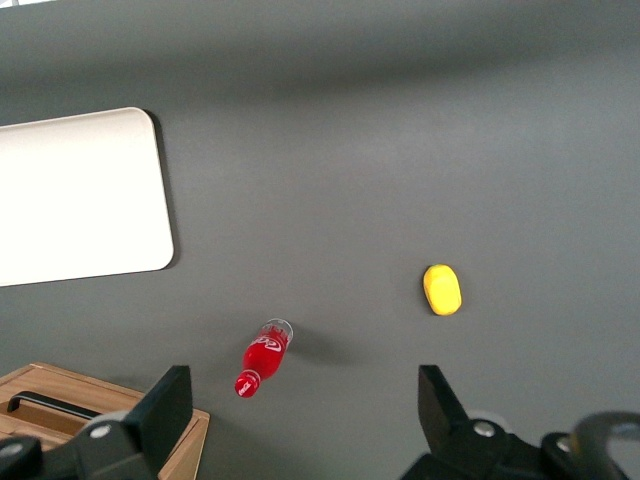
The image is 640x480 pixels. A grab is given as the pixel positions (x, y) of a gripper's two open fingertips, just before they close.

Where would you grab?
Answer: [[237, 363], [270, 380]]

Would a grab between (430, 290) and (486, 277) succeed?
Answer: No

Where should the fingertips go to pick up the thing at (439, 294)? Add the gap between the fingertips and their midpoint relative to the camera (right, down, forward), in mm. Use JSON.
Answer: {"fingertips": [[418, 293], [461, 281]], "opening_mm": 70, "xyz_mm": [181, 74, 608]}

